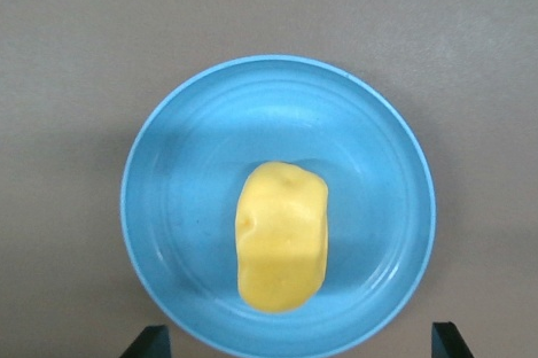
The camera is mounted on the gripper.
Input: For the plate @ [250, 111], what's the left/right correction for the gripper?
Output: 3.8 centimetres to the left
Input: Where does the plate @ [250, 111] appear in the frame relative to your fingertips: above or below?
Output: above
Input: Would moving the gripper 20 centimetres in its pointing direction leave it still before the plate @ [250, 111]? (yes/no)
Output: no
